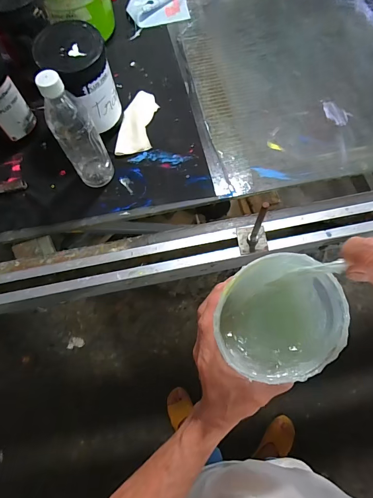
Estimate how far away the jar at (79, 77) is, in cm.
53.4
